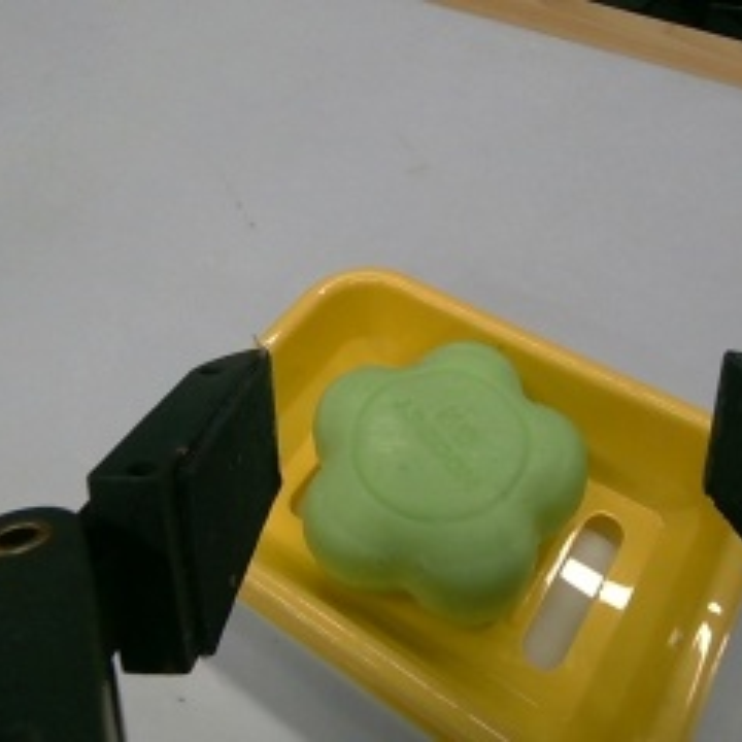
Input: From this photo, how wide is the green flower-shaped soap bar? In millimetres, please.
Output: 59
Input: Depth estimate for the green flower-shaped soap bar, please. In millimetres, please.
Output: 140
